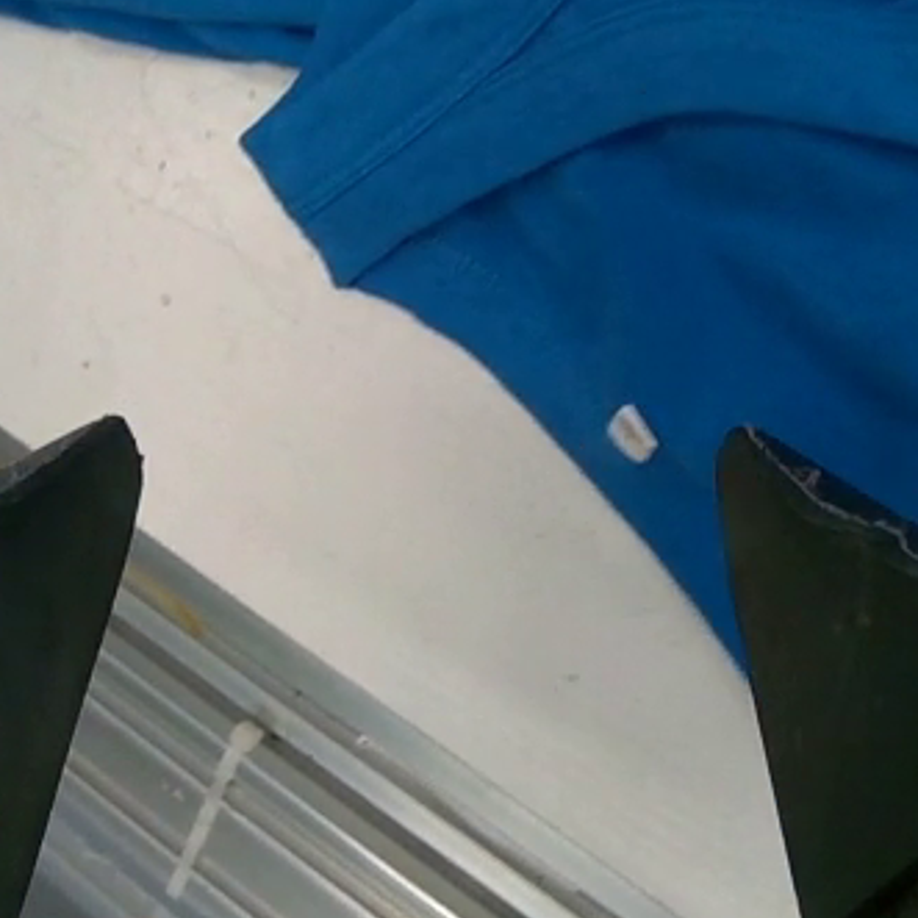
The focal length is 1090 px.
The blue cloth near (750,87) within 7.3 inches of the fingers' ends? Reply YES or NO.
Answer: YES
